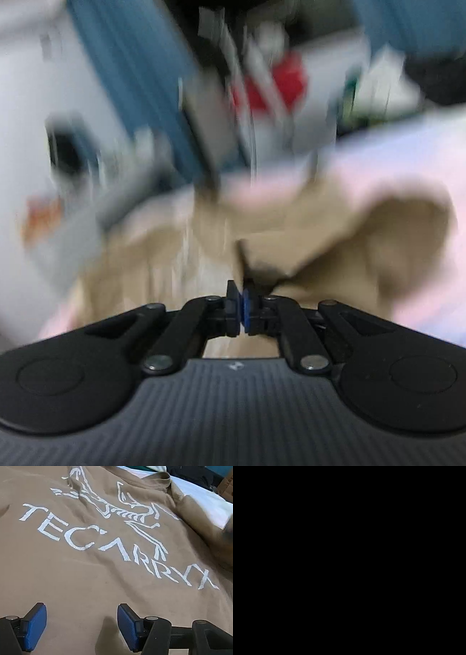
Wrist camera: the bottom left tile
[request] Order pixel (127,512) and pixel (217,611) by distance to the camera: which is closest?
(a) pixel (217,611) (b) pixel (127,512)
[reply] (a) pixel (217,611)
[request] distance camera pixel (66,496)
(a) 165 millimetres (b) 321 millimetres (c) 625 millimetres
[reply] (b) 321 millimetres
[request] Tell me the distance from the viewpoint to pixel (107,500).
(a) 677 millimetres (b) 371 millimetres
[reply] (b) 371 millimetres
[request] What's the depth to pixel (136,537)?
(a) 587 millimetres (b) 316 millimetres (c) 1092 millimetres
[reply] (b) 316 millimetres
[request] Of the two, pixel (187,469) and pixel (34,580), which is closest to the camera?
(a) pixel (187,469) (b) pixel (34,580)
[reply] (b) pixel (34,580)
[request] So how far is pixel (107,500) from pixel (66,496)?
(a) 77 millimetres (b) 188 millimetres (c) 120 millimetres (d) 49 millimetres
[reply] (a) 77 millimetres
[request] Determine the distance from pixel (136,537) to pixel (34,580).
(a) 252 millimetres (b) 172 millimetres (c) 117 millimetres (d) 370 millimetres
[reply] (b) 172 millimetres
